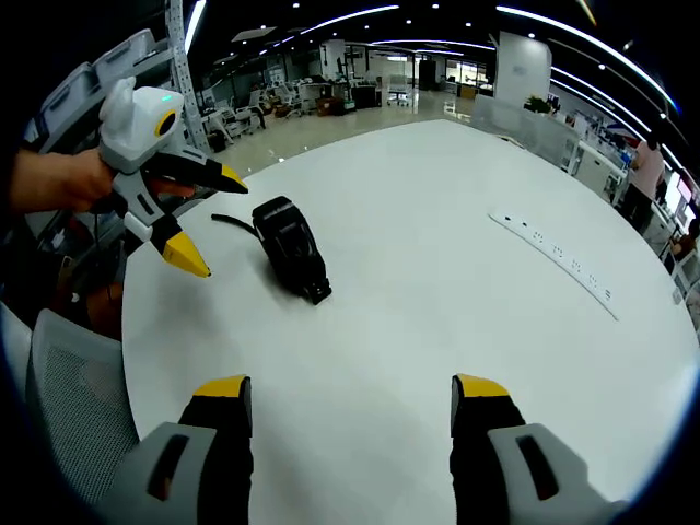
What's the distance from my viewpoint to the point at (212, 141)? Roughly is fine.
303 cm

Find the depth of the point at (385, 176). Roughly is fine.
40 cm

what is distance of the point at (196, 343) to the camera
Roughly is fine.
20 cm

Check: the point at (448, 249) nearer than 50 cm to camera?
Yes

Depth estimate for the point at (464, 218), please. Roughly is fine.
32 cm

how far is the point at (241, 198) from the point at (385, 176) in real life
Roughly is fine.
28 cm

